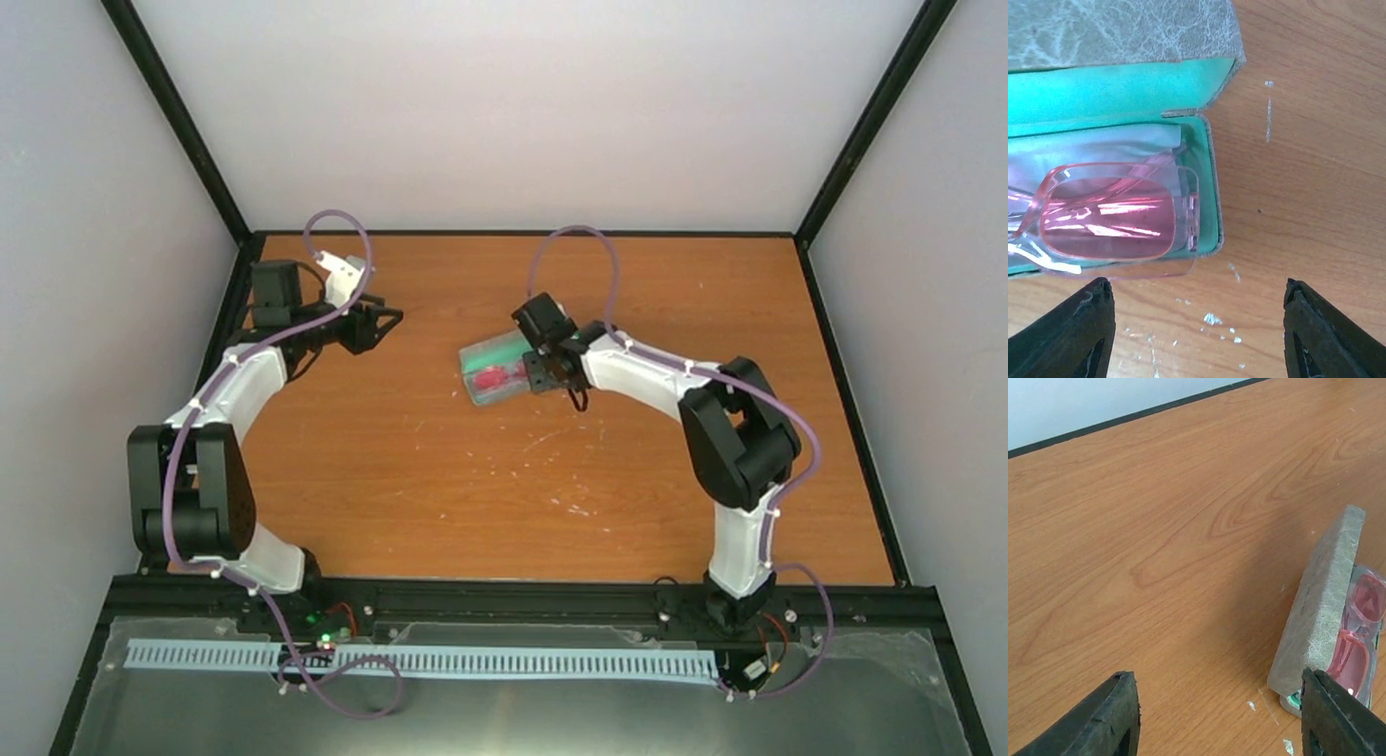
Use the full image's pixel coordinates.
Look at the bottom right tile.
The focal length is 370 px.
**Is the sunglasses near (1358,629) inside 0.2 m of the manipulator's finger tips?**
no

